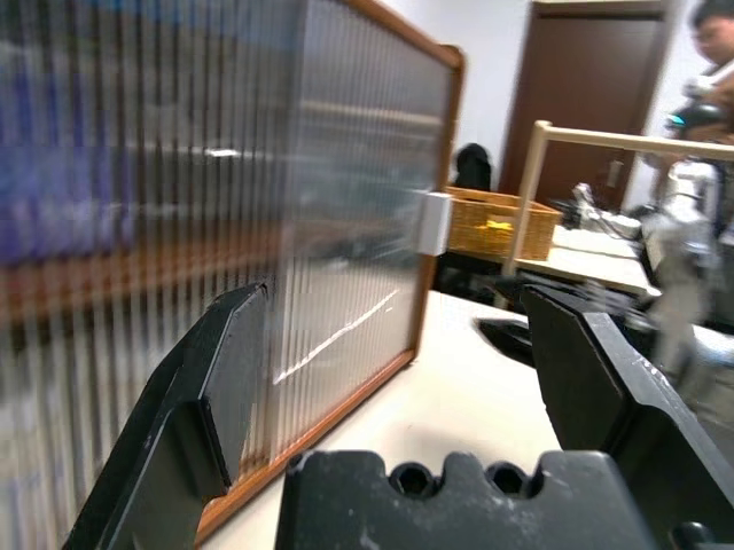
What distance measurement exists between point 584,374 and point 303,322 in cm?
20.2

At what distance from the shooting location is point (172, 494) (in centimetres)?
6.9

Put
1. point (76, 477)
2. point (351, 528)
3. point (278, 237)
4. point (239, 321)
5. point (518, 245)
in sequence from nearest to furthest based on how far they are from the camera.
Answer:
point (351, 528)
point (239, 321)
point (76, 477)
point (278, 237)
point (518, 245)

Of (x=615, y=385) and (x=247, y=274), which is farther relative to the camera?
(x=247, y=274)

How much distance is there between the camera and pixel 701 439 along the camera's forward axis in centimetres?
6.3

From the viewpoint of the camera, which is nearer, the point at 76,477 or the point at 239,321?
the point at 239,321

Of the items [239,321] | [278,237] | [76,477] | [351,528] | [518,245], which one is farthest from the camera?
[518,245]

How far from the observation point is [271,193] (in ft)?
0.697

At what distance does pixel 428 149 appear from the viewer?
359 mm

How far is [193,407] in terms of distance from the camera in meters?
0.067

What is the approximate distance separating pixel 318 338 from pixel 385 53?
0.586 feet

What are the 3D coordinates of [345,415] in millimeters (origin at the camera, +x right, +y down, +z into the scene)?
(-17, 113, 362)

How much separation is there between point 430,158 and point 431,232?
0.203 ft

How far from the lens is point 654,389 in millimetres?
70

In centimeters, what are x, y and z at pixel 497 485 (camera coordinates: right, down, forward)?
(1.8, 2.9, 6.2)

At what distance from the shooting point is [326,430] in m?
0.329

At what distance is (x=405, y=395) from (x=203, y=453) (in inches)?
13.61

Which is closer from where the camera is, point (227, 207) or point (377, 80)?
point (227, 207)

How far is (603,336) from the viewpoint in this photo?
8.0cm

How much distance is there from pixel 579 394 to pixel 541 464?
26 mm

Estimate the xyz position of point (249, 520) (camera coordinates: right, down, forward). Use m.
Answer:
(-0.067, 0.140, 0.254)

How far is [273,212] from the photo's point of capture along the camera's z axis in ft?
0.710
